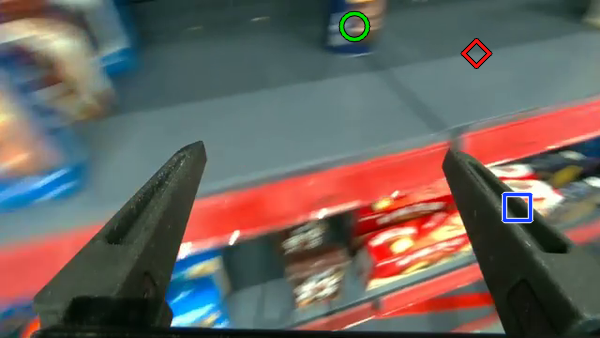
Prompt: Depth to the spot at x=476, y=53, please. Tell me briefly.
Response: 368 millimetres, roughly.

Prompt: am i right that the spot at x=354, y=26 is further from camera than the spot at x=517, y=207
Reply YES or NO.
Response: YES

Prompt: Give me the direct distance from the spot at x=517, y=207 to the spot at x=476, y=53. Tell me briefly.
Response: Just about 345 millimetres.

